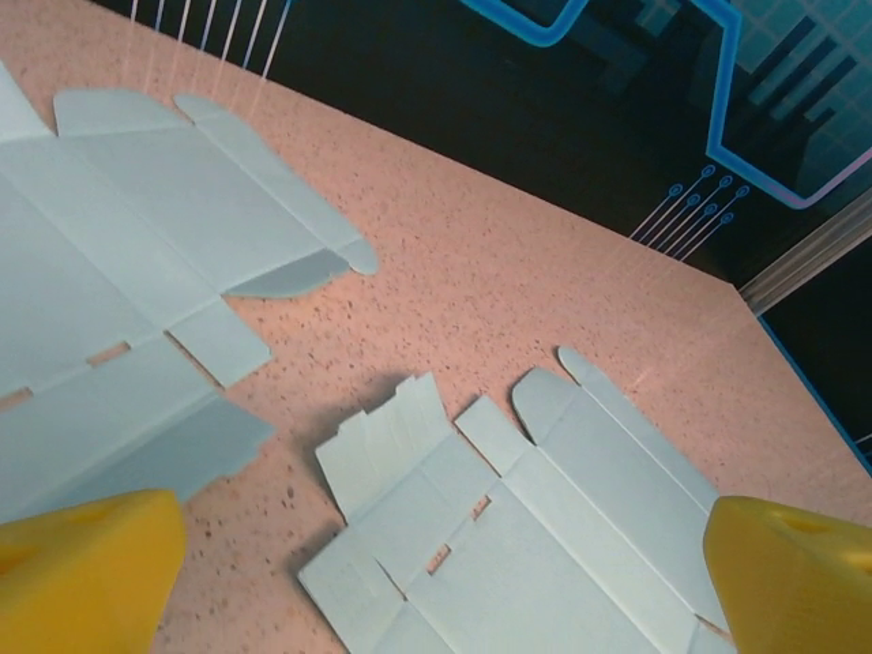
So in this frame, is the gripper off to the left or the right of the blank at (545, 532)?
left
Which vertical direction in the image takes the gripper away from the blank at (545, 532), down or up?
up
